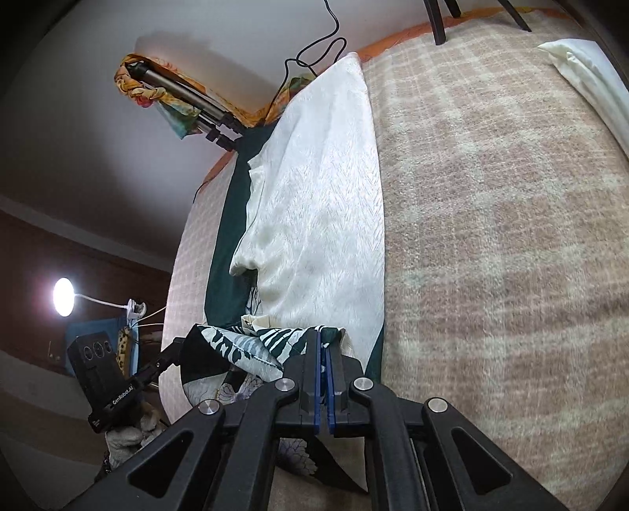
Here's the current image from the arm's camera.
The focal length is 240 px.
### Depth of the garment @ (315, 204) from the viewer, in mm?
roughly 176 mm

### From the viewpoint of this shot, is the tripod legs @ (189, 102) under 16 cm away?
nope

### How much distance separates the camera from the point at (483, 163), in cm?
roughly 10.8 cm

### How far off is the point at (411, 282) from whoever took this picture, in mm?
roughly 126 mm

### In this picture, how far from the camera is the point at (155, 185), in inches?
roughly 27.2 in

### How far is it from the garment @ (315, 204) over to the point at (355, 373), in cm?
roughly 12.6 cm

